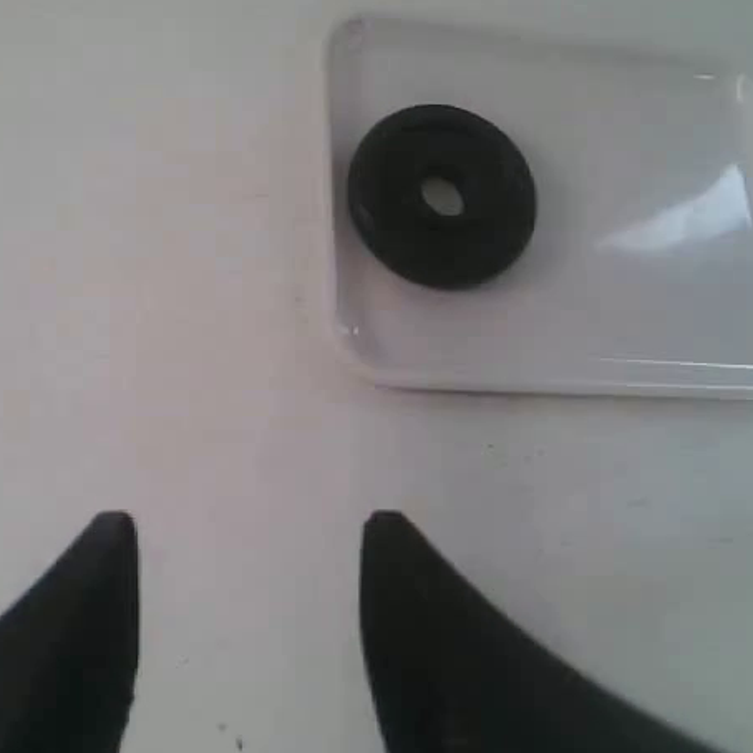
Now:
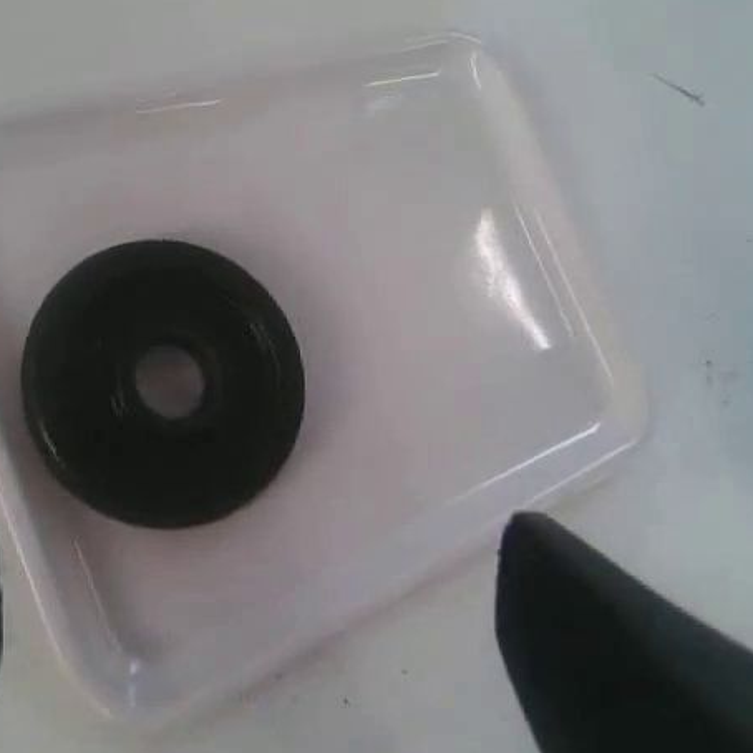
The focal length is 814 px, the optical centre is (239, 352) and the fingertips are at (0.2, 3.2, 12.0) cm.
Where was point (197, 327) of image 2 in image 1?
[470, 168]
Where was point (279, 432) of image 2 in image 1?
[507, 251]
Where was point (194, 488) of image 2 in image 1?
[438, 262]
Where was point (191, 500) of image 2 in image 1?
[434, 266]
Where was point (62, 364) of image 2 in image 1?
[379, 158]
